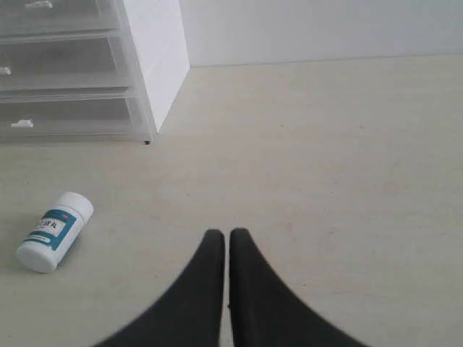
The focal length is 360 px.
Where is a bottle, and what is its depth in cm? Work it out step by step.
Location: (55, 231)
Edges: (40, 220), (72, 244)
Size in the image = √((72 − 40)² + (244 − 220)²) = 40 px
Actual size ≈ 3.7 cm
Distance from the camera = focal length × actual size ÷ size in the image = 360 × 3.7 ÷ 40 = 33.3 cm
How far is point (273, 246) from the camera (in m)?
0.332
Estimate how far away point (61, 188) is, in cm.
43.7
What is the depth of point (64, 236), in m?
0.336
